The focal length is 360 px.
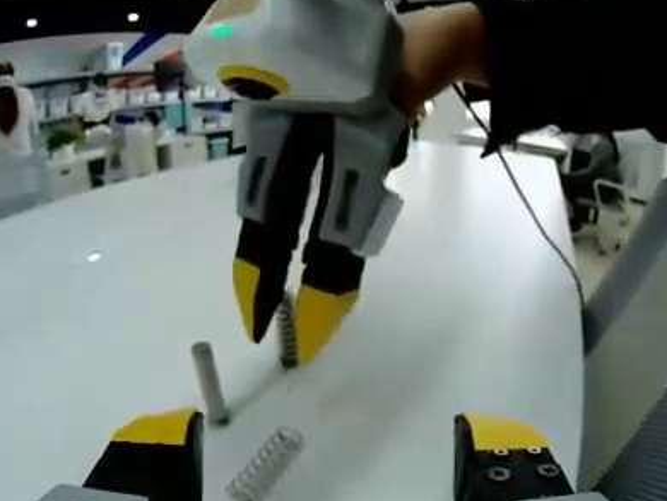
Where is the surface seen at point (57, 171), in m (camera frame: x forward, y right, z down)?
(2.214, -2.200, -0.617)

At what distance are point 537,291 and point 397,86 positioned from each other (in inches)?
12.07

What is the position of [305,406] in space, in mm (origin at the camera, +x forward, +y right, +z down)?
(218, -18, 100)

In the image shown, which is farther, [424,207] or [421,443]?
[424,207]

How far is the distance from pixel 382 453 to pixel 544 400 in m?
0.124

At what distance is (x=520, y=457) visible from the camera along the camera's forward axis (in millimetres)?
74

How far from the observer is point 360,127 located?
153mm

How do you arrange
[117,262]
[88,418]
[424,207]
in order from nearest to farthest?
[88,418] → [117,262] → [424,207]

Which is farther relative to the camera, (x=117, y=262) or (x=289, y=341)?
(x=117, y=262)

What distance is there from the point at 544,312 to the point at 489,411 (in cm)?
15.9

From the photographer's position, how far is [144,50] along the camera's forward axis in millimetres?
3732

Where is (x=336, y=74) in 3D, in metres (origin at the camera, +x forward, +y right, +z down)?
(0.116, 0.001, -0.062)

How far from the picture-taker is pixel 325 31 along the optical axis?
10.6 centimetres

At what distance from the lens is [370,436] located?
19.3 centimetres

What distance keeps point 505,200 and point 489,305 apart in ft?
1.625

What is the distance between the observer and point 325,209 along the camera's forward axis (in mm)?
166

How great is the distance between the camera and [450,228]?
1.819 feet

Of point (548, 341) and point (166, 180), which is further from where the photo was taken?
point (166, 180)

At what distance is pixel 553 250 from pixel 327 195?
1.449 ft

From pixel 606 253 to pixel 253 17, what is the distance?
138.26 inches

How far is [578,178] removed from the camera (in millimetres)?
2869

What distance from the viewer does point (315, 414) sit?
0.692 ft

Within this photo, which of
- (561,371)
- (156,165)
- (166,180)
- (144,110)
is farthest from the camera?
(144,110)
